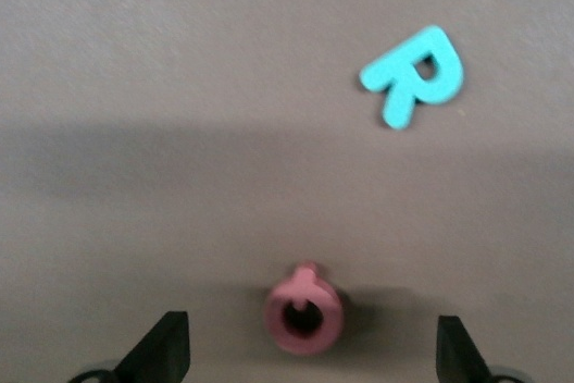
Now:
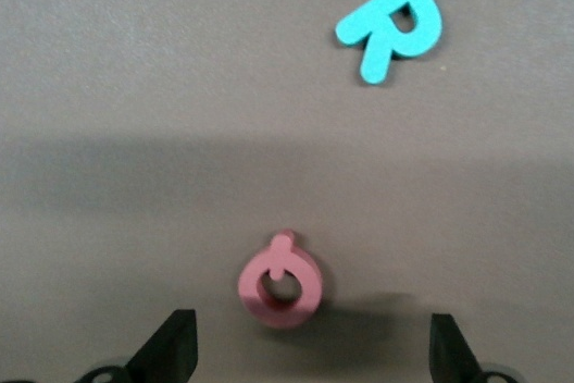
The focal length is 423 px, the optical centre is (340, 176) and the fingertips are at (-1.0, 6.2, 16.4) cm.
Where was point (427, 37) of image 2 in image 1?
[448, 85]
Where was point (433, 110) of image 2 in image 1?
[452, 151]
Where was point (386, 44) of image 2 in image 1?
[409, 90]
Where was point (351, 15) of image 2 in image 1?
[375, 62]
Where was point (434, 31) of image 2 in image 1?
[455, 79]
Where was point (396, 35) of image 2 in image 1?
[418, 82]
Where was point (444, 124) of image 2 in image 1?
[462, 164]
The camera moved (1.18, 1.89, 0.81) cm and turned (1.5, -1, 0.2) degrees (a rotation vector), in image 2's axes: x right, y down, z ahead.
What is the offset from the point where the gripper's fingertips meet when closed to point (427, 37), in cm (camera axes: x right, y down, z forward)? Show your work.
In image 1: (448, 85)
Lens distortion: small
Corrected for the turn = (448, 85) rotated by (-1.5, 1, -0.2) degrees = (455, 96)
Shift in y = 96 − 37 = 59 px
Pixels from centre = 96 − 176 = -80 px
Depth = (focal length × move down − pixels from centre × move ahead) / shift = (423 × 1.89 − (-80) × 0.81) / 59 = (799.47 − (-64.8)) / 59 = 864.27 / 59 = 14.6 cm
Right of the camera = (x − centre x) × depth / focal length = (427 − 340) × 14.6 / 423 = 3.0 cm
Down from the camera = (y − centre y) × depth / focal length = (37 − 176) × 14.6 / 423 = -4.8 cm
Offset = (right, down, depth) − fingertips = (3.0, -4.8, 14.6) − (-1.0, 6.2, 16.4) = (4.0, -11.0, -1.8) cm
Between the fingers? no
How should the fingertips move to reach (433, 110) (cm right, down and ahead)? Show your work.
In image 1: (452, 151)
Lens distortion: small
Corrected for the turn = (452, 151) rotated by (-1.5, 1, -0.2) degrees = (460, 162)
Shift in y = 162 − 110 = 52 px
Pixels from centre = 162 − 176 = -14 px
Depth = (focal length × move down − pixels from centre × move ahead) / shift = (423 × 1.89 − (-14) × 0.81) / 52 = (799.47 − (-11.34)) / 52 = 810.81 / 52 = 15.6 cm
Right of the camera = (x − centre x) × depth / focal length = (433 − 340) × 15.6 / 423 = 3.4 cm
Down from the camera = (y − centre y) × depth / focal length = (110 − 176) × 15.6 / 423 = -2.4 cm
Offset = (right, down, depth) − fingertips = (3.4, -2.4, 15.6) − (-1.0, 6.2, 16.4) = (4.4, -8.6, -0.8) cm
Between the fingers? no
